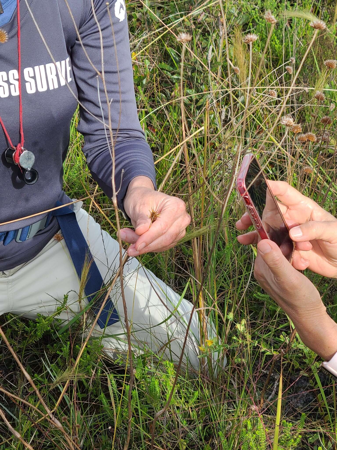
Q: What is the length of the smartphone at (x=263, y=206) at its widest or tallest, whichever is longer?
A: 15.2 cm.
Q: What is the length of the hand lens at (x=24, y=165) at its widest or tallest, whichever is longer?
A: 6.4 cm.
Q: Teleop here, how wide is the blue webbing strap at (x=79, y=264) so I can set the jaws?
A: 3.3 cm.
